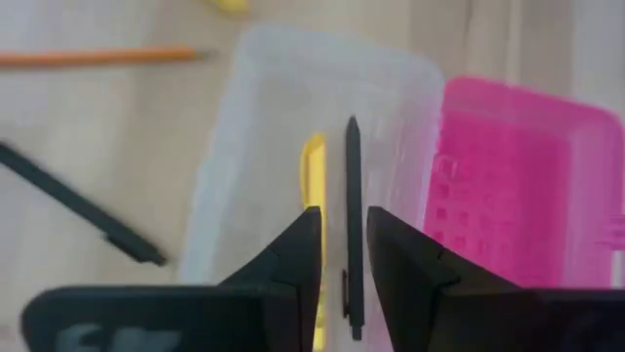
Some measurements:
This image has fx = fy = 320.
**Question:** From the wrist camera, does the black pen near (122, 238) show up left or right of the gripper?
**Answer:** Left

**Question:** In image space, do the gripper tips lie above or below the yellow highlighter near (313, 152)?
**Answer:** Below

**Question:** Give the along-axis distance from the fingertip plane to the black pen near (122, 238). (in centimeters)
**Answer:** 7.3cm

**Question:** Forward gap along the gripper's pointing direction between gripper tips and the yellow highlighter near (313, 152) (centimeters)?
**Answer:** 11.4cm

